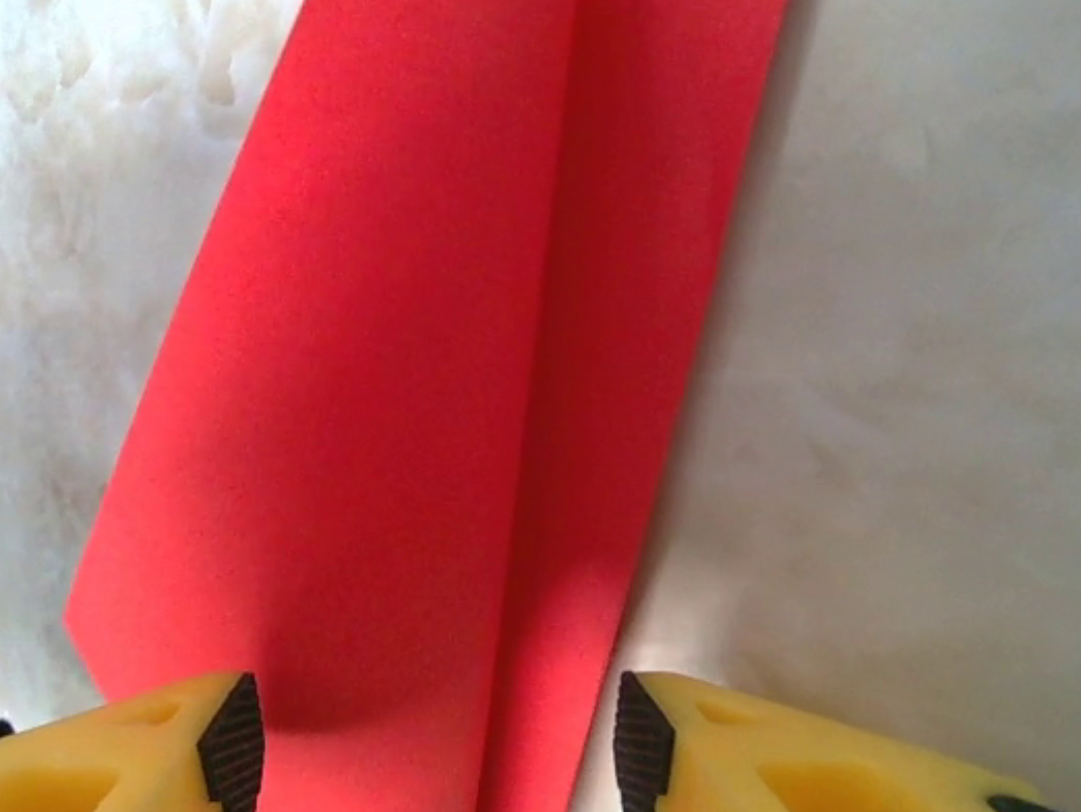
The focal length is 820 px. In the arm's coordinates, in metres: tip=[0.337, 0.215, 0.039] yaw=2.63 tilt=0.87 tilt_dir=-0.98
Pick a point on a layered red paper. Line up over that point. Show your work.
Layered red paper: at (483, 498)
Going straight down, the gripper lands at: (563, 656)
Error right in the image: about -0.006 m
Error up in the image: about 0.022 m
Image right, in the arm's axes = (cos(yaw), sin(yaw)) = (cos(2.63), sin(2.63)) = (-0.872, 0.490)
Image up, in the arm's axes = (-sin(yaw), cos(yaw)) = (-0.490, -0.872)
Move = error right * image right + error up * image up = -0.006 * (-0.872, 0.490) + 0.022 * (-0.490, -0.872) = (-0.006, -0.022) m
Goal = tip + move = (0.337, 0.215) + (-0.006, -0.022) = (0.331, 0.193) m
Distance to move = sqrt((-0.006)^2 + (-0.022)^2) = 0.023 m
Lined up before moving (within 0.02 m)? 0.023 >= 0.02, so no
